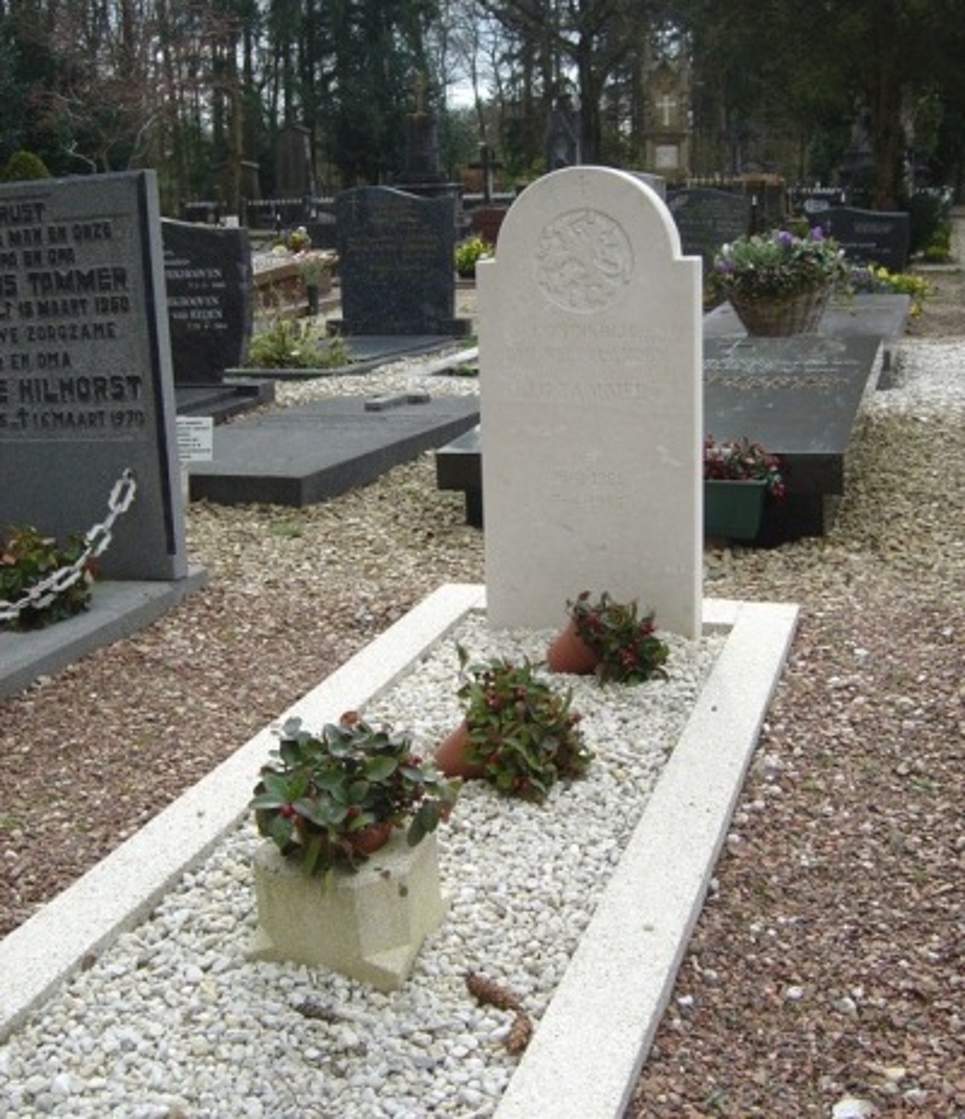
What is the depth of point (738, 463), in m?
6.781
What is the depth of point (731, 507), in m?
6.773
